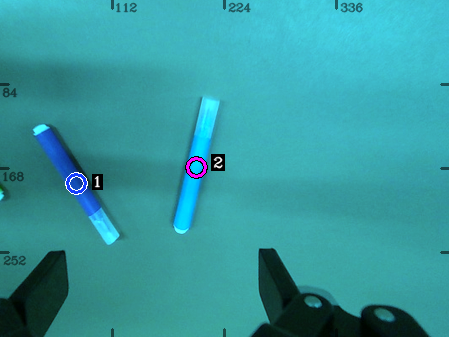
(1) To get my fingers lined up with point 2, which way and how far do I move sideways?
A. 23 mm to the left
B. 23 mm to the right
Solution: B
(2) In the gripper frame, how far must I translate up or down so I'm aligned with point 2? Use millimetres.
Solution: 16 mm up.
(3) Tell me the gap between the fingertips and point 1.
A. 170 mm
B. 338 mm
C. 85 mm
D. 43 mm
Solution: A
